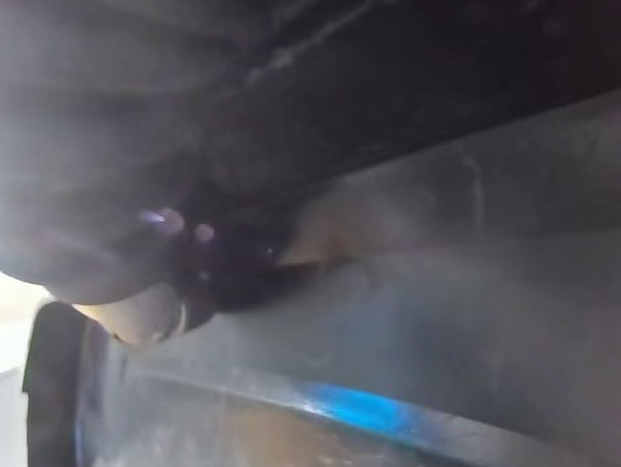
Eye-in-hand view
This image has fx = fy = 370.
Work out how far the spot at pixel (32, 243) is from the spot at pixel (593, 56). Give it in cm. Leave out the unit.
8.8
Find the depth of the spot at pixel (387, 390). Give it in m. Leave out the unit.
0.069
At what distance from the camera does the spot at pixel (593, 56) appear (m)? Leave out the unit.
0.054
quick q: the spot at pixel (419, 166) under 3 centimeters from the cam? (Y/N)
N
